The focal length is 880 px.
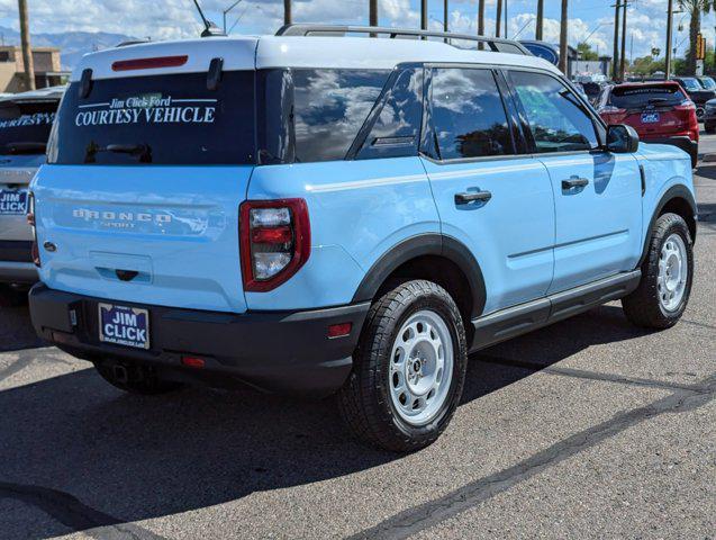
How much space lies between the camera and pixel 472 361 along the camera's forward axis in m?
5.81

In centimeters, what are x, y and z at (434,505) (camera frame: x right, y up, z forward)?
(32, -99, 371)

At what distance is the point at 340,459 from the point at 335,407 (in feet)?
2.43

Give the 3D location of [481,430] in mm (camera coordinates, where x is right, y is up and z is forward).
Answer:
(641, -830, 4555)

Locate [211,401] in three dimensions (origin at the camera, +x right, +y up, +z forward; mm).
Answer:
(-853, -765, 5133)

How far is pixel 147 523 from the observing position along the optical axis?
11.8 ft

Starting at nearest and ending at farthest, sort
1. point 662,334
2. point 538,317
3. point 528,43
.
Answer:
point 538,317, point 662,334, point 528,43

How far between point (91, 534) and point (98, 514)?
182 mm

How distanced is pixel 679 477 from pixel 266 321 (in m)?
1.96

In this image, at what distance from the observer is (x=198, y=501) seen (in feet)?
12.5

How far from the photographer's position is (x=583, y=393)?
5.09m

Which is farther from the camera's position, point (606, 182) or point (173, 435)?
point (606, 182)

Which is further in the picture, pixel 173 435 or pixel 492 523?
pixel 173 435

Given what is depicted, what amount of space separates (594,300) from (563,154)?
0.96 m

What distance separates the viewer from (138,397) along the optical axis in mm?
5227

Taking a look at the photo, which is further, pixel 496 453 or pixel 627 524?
pixel 496 453

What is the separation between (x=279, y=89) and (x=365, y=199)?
607 mm

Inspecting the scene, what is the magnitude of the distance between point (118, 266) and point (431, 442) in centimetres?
173

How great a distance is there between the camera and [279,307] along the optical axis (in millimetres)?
3689

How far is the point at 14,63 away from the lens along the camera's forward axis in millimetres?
64938

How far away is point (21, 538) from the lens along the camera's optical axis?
11.5 ft

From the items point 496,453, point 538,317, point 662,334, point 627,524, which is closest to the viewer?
point 627,524

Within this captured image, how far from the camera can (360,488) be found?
3.89 meters
